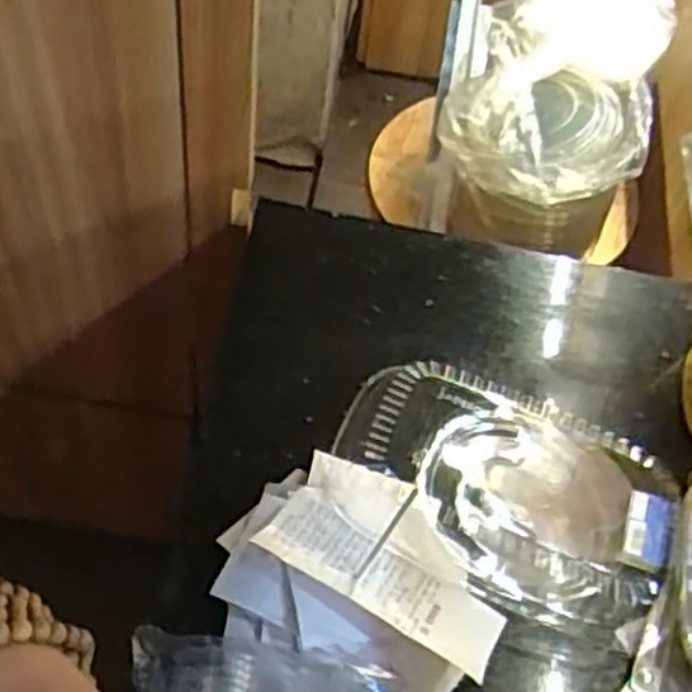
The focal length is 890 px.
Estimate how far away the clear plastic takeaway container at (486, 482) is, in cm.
59.3
